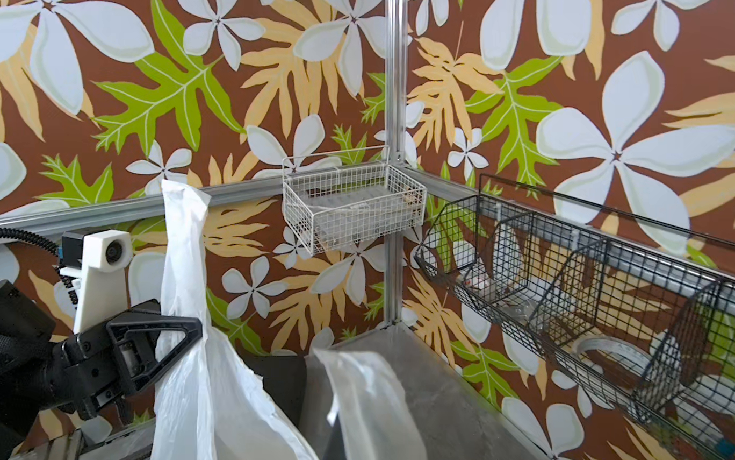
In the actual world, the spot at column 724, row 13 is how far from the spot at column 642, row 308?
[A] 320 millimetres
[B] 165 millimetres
A

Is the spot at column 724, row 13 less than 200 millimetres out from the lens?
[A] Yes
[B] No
B

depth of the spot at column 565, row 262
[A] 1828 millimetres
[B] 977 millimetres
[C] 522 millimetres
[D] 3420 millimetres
C

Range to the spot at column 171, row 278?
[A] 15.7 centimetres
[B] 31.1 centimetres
B

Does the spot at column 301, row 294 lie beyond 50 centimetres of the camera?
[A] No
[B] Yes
B

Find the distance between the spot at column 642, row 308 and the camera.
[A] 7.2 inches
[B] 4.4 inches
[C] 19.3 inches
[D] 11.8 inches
C

